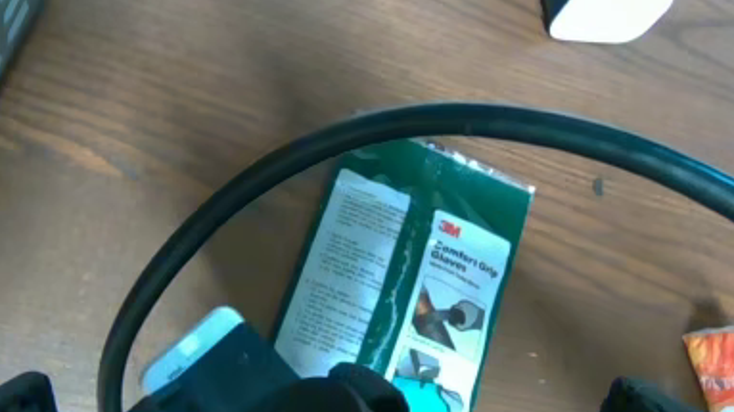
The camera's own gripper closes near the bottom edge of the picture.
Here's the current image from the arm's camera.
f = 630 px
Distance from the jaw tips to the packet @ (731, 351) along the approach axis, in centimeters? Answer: about 25 centimeters
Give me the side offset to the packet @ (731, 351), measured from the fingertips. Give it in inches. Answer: 11 inches right
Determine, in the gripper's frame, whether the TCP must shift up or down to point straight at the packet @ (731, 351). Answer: down
